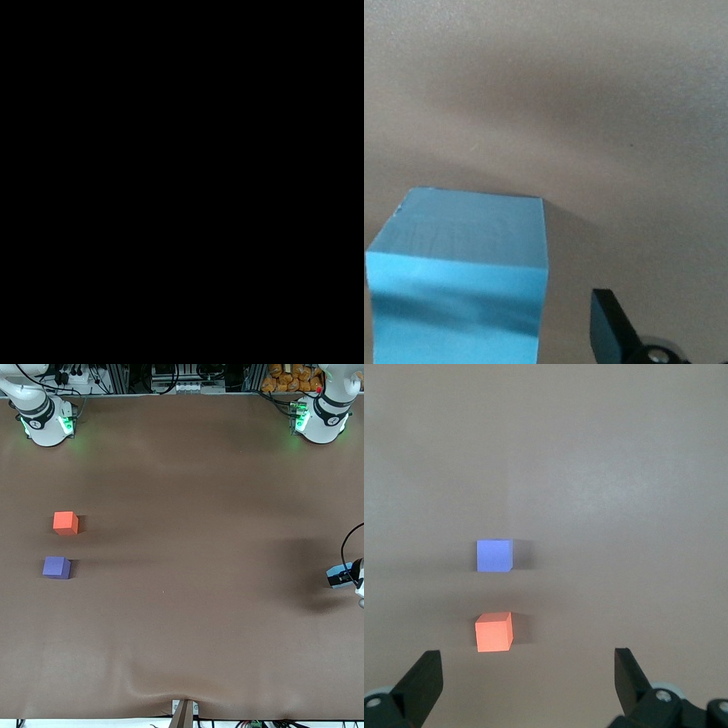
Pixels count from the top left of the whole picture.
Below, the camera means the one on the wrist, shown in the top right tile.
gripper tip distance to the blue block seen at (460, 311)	1.5in
